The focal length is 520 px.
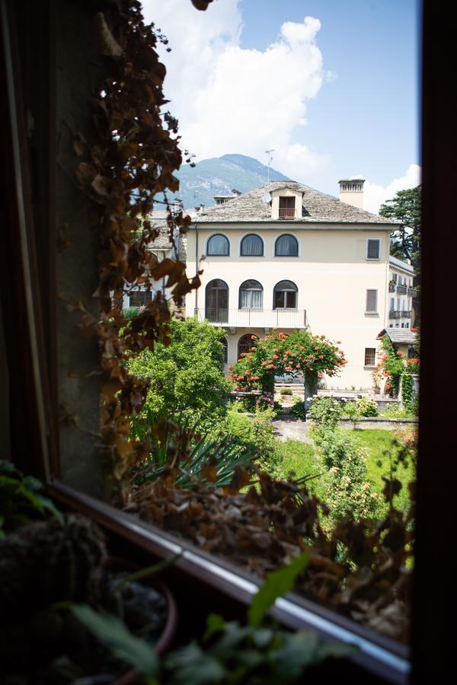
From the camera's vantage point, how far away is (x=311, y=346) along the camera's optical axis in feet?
34.8

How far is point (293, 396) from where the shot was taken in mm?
11711

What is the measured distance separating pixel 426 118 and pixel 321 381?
41.9 feet

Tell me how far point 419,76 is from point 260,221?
14094 mm

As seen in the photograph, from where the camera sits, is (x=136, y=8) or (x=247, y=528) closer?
(x=247, y=528)

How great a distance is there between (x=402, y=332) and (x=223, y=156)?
12.2m

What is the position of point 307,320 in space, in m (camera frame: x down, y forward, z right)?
(-0.63, 15.12, 2.28)

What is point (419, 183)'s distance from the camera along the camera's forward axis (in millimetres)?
503

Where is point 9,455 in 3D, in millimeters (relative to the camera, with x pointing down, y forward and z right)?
(226, 1045, -437)

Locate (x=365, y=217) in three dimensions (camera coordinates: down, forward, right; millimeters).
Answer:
(-3301, 13781, 3602)

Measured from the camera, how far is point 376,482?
6.91 metres

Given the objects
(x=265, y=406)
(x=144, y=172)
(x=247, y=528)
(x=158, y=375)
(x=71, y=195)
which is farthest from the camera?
(x=265, y=406)

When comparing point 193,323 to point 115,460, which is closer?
point 115,460

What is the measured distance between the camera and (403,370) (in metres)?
9.95

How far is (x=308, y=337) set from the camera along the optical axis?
1075 centimetres

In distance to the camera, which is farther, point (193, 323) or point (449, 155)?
point (193, 323)

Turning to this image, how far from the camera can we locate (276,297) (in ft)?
50.1

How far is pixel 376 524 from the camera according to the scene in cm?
117

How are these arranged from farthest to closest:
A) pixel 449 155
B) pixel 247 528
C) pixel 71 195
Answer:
pixel 71 195, pixel 247 528, pixel 449 155

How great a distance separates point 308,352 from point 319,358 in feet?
0.79

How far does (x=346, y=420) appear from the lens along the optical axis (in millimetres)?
9242

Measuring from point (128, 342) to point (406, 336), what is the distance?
32.4ft

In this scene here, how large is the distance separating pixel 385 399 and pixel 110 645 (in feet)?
37.1
